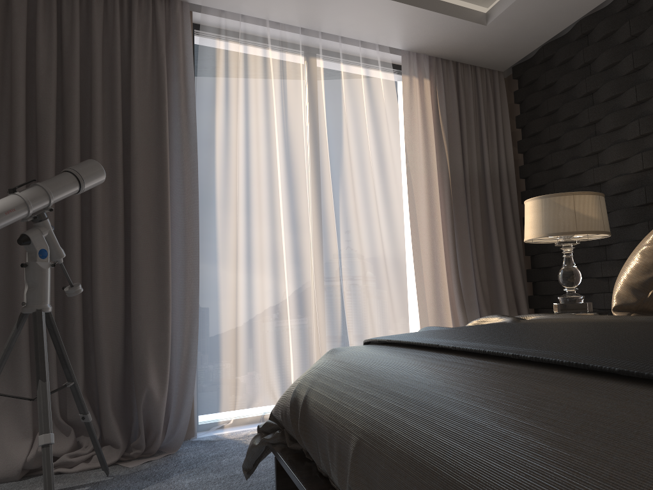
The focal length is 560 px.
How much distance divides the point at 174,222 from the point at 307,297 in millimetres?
894

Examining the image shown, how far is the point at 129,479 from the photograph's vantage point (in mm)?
2550

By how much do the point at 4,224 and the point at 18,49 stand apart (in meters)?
1.20

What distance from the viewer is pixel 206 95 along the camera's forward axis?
3.40 metres

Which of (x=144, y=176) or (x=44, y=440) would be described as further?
(x=144, y=176)

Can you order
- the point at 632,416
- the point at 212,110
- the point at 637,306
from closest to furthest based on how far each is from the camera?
the point at 632,416 < the point at 637,306 < the point at 212,110

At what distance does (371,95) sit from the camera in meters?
3.91

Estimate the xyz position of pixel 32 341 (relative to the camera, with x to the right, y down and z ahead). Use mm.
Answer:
(-1411, 468, 2901)

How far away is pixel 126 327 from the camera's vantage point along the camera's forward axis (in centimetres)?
306

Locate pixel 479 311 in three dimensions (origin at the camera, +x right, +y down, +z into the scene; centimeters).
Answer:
(110, 48, 396)

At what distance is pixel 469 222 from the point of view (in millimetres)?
4050

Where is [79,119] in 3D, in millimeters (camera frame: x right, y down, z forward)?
(-1258, -646, 3039)

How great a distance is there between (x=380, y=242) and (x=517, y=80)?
1.84 meters

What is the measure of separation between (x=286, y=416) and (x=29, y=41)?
8.06 feet

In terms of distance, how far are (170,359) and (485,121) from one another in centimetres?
280

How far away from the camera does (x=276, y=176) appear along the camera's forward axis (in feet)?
11.5

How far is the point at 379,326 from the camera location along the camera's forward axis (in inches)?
148

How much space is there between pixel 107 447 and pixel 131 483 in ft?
1.43

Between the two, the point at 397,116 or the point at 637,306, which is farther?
the point at 397,116

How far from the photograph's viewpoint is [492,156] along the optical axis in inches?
168

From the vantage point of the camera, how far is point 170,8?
133 inches

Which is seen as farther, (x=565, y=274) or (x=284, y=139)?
(x=284, y=139)

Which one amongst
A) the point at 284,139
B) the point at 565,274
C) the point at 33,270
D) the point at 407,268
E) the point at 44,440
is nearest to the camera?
the point at 44,440
